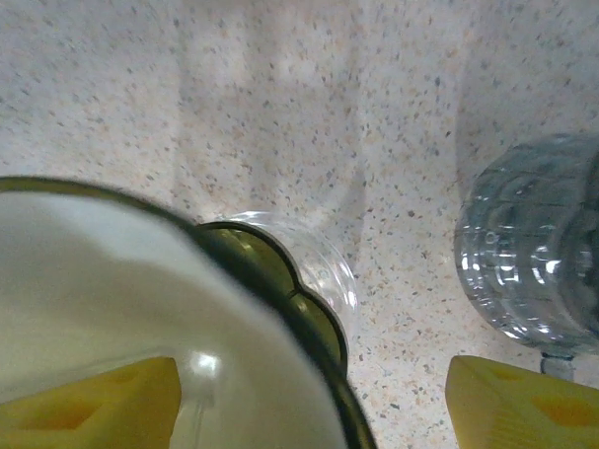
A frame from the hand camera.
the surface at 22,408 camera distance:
67 millimetres.
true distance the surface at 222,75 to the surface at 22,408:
200 millimetres.
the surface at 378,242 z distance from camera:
218 millimetres.
